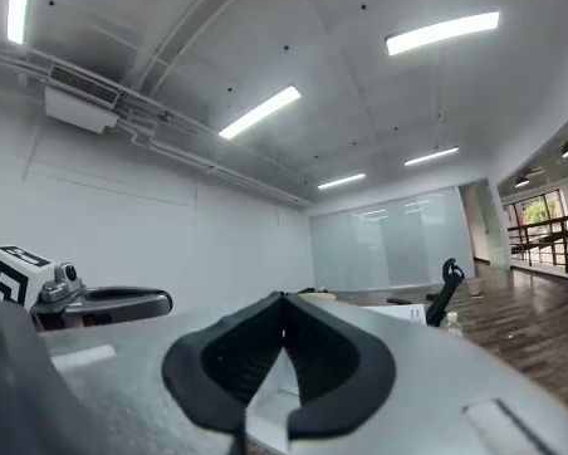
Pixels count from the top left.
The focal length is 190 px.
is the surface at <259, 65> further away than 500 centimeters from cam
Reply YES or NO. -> NO
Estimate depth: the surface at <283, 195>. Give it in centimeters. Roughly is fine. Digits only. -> 438
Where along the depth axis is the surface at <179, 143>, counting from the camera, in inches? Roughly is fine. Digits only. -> 97
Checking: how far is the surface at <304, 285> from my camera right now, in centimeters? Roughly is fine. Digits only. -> 514
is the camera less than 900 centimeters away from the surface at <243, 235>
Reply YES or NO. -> YES
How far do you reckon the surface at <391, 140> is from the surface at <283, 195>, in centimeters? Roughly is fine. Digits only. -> 279
